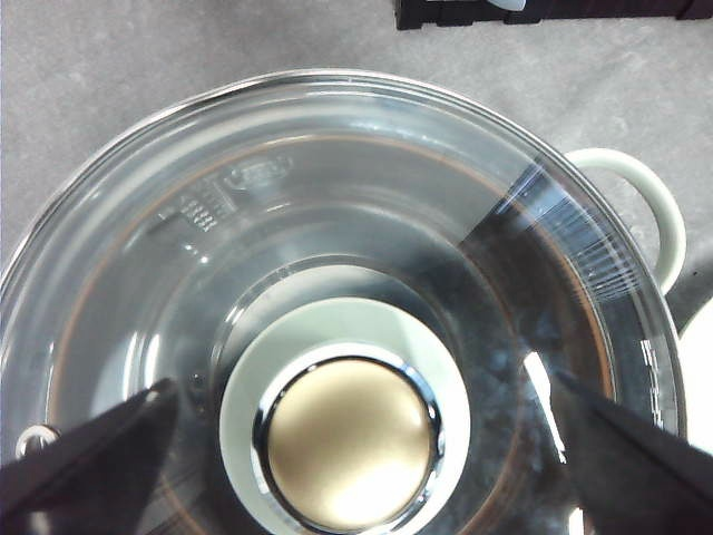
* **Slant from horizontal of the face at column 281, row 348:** 22 deg
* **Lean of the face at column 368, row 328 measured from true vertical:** 80 deg
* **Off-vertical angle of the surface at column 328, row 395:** 89 deg
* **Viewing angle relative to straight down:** 7 deg
